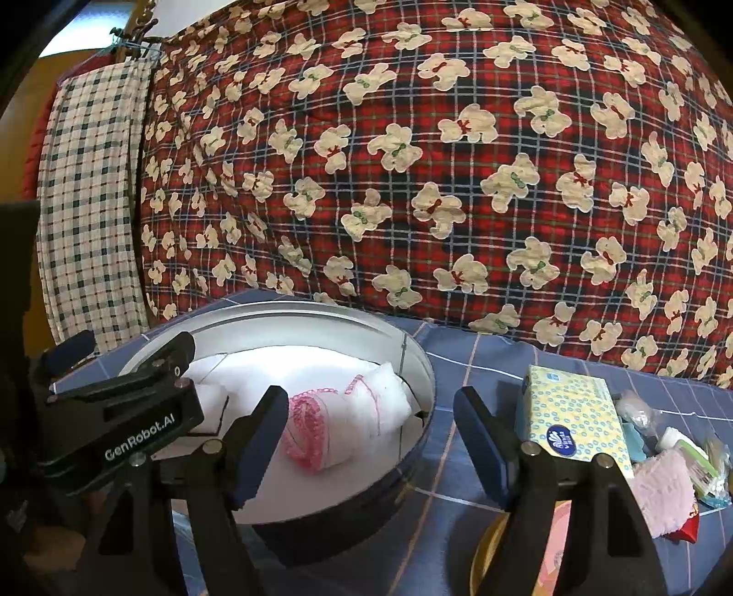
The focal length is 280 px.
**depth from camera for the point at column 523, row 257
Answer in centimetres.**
32.6 centimetres

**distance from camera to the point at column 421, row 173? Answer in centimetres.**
32.8 centimetres

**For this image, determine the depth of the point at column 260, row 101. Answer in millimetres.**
365 millimetres

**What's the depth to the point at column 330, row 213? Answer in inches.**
15.9 inches

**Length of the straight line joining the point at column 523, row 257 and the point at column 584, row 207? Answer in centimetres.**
11.4 centimetres

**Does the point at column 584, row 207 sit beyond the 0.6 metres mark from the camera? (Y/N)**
N

